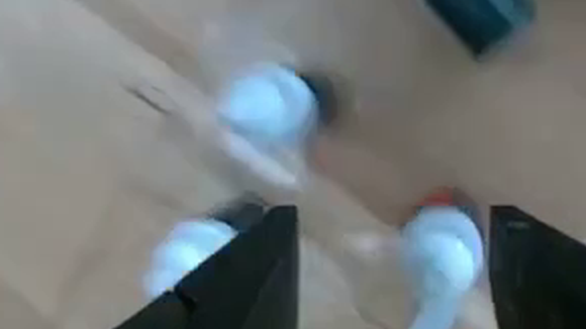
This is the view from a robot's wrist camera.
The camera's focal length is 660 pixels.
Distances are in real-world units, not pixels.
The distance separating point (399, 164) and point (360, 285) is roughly 3.6 centimetres.
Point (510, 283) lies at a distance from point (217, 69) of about 11.7 centimetres.
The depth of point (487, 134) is 16.9 centimetres.
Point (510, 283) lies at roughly 9.2 centimetres from the camera.
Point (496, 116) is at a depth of 16.8 centimetres.
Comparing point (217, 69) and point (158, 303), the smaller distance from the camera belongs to point (158, 303).
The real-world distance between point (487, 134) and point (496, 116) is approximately 0.5 centimetres.
